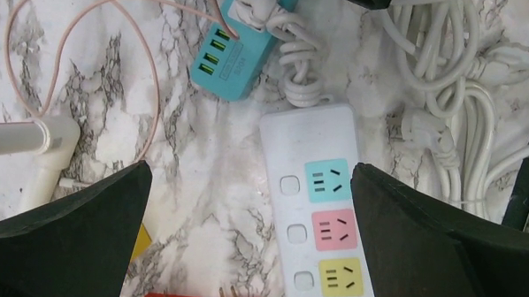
**Question:** gripper close to the blue cube socket at (227, 64): should it move right or left to back off?
**Answer:** Right.

**Question:** If the gripper moves 10 centimeters straight forward, do its fingertips undershoot the position level with the blue cube socket at (227, 64)? Yes or no?
**Answer:** Yes.

